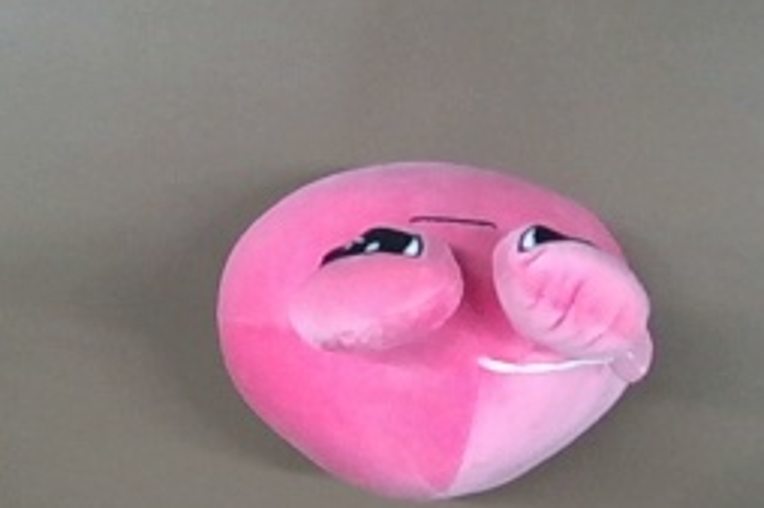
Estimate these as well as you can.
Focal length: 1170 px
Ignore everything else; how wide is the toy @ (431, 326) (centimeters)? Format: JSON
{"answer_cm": 17.1}
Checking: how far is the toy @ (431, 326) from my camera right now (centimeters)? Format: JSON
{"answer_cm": 40.1}
